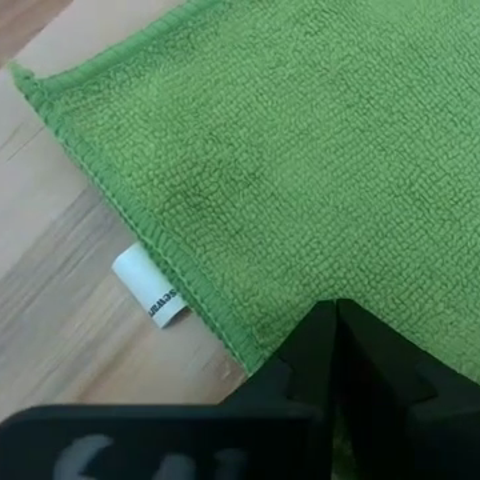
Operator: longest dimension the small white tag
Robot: approximately 2.2 centimetres
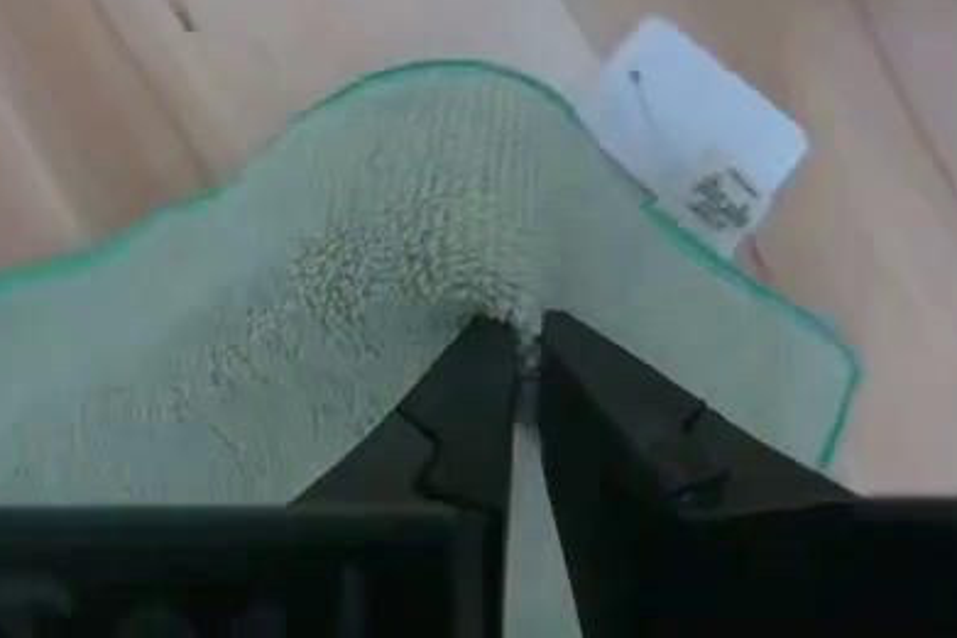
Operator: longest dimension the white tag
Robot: approximately 5.2 centimetres
